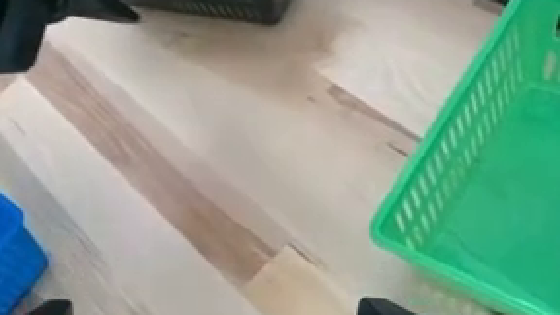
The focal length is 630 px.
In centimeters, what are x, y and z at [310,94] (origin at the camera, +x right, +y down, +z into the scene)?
(1.7, -3.9, 42.0)

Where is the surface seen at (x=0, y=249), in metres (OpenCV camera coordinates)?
(-0.158, 0.052, 0.335)

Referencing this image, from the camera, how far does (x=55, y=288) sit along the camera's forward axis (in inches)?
15.08

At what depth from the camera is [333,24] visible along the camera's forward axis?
0.447 meters

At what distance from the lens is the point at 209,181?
0.402 m

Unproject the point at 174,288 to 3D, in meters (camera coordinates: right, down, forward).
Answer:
(-0.063, 0.078, 0.366)

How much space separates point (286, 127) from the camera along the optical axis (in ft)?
1.349

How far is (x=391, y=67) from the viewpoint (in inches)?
16.41

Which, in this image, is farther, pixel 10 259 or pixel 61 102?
pixel 61 102

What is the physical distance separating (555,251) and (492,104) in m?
0.081

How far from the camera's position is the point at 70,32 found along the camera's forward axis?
20.18 inches

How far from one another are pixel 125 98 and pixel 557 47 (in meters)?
0.271

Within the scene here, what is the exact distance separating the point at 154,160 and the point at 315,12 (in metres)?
0.151

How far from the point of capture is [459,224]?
1.146 feet

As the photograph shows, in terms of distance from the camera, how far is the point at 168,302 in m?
0.362

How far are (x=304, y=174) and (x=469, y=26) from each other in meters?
0.135

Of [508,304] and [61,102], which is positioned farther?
[61,102]

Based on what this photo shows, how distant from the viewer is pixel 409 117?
1.294ft

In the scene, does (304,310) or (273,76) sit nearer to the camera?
(304,310)

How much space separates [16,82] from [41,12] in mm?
236

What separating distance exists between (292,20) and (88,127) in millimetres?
163

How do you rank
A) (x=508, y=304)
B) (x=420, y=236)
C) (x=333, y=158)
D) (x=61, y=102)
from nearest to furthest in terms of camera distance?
(x=508, y=304)
(x=420, y=236)
(x=333, y=158)
(x=61, y=102)

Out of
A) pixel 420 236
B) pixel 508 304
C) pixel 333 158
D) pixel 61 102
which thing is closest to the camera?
pixel 508 304
